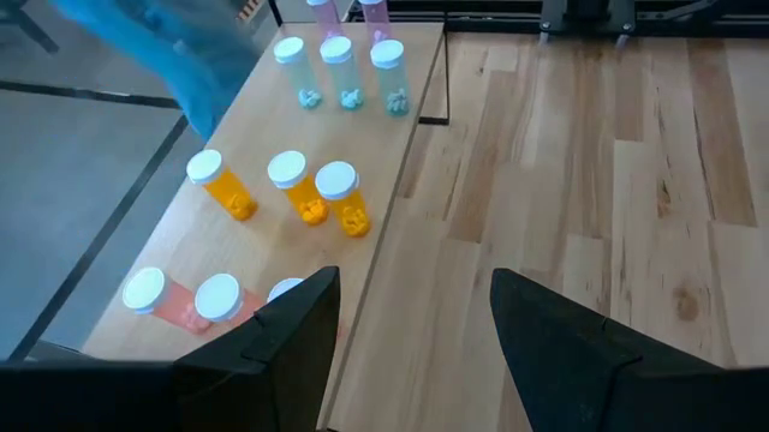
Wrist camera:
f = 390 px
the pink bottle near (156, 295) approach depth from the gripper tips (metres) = 0.101
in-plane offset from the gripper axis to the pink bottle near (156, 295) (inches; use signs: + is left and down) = [5.7, 2.5]
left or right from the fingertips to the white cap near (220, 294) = left
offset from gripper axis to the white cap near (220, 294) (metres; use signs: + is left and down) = [0.105, 0.061]
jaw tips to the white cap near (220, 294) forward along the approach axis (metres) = 0.096
